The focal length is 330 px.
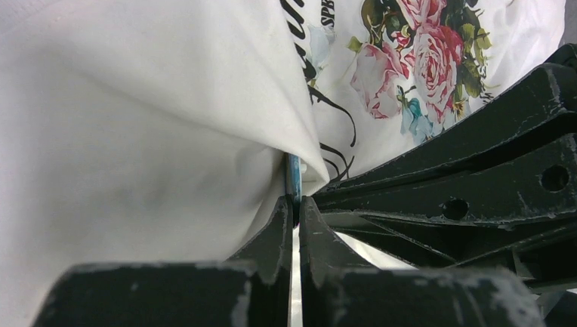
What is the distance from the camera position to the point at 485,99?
0.989ft

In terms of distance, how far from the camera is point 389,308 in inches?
1.19

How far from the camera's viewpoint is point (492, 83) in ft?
1.04

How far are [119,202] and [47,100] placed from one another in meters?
0.04

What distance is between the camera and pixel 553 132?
98 millimetres

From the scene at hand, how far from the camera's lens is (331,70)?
0.598ft

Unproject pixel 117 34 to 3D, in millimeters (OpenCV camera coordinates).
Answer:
(-56, -42, 108)

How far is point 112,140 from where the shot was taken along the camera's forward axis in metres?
0.12

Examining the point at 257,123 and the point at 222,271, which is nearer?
the point at 222,271

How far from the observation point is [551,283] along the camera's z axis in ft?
0.38

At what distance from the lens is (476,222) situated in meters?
0.10

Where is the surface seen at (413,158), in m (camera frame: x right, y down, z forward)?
(0.051, -0.002, 0.132)

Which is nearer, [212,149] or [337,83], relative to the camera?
[212,149]

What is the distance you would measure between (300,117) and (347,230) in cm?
5.8

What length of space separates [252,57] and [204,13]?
2.3 centimetres

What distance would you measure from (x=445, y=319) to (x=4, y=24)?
12.8 centimetres

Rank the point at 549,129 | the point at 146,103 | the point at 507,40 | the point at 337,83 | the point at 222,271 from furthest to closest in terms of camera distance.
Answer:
the point at 507,40 > the point at 337,83 > the point at 146,103 > the point at 549,129 > the point at 222,271

